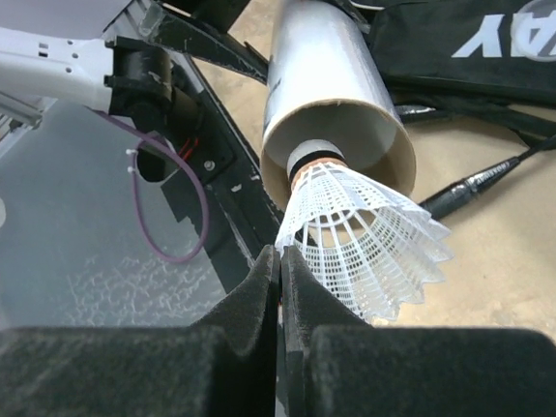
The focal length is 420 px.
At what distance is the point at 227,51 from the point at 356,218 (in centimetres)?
16.5

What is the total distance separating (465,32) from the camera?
1.370ft

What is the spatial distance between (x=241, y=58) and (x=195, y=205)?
30.0 cm

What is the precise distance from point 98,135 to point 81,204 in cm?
11.3

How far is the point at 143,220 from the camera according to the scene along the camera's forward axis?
1.931 feet

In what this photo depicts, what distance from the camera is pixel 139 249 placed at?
57.8 cm

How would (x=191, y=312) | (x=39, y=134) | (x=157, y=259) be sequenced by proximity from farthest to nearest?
(x=39, y=134)
(x=157, y=259)
(x=191, y=312)

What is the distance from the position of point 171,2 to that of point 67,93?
239 millimetres

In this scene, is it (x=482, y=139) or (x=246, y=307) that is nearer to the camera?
(x=246, y=307)

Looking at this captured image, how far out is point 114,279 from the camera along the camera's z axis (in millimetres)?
587

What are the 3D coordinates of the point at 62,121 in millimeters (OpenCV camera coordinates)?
(-372, -150, 726)

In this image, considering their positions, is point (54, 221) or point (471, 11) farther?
point (54, 221)

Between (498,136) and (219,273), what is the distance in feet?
1.111

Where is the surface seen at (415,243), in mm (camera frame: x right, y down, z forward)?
(53, 13, 162)

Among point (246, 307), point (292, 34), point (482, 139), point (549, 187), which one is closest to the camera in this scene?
point (246, 307)

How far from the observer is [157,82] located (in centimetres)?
46.9

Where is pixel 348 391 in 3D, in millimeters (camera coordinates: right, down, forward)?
(5, 14, 31)

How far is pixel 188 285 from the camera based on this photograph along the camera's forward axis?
0.528 metres

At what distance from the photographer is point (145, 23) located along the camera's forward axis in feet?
0.776

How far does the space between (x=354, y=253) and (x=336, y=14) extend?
16.5 centimetres

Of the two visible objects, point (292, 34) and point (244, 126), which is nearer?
point (292, 34)

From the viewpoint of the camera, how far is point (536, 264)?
369 millimetres

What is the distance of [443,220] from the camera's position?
41.3 cm
